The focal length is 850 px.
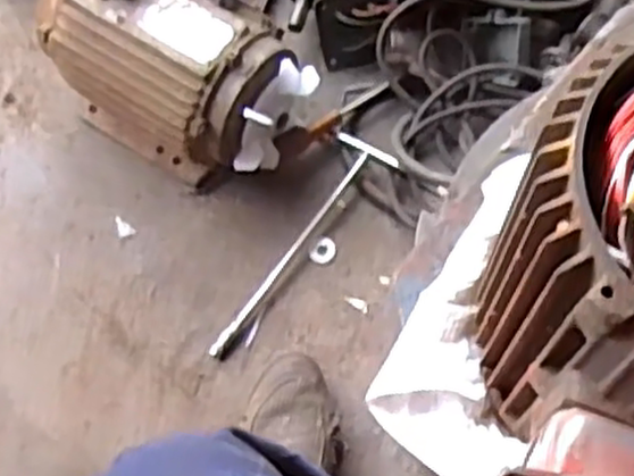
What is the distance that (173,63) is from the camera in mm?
830

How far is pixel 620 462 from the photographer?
337 millimetres

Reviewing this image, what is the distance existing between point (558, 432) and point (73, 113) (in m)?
0.778

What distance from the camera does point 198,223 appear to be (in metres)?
0.945

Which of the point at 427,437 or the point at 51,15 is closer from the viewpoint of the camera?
the point at 427,437

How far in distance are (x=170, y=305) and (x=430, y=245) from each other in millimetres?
433

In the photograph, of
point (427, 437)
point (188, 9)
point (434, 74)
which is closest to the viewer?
point (427, 437)

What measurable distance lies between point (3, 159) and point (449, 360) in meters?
0.670

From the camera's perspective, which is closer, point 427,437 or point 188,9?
point 427,437

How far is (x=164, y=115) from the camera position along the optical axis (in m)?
0.844

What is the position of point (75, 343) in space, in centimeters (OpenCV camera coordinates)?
(-24.9, 10.9, 89.1)

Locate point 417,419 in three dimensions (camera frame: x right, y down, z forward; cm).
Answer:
(5.9, 10.7, 50.0)

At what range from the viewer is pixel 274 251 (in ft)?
3.019

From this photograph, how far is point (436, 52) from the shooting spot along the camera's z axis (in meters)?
0.969

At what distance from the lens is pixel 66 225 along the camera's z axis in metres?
0.942

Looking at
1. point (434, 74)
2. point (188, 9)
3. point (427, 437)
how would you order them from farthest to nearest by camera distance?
point (434, 74) > point (188, 9) > point (427, 437)

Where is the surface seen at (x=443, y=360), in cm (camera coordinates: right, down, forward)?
(7.3, 7.0, 48.5)

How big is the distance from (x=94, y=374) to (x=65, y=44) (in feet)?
1.100

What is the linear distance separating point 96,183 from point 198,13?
0.774 ft

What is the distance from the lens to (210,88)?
0.824 metres

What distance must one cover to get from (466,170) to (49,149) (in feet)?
1.827

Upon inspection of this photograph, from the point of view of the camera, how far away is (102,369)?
2.894ft

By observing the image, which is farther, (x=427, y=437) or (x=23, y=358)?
(x=23, y=358)
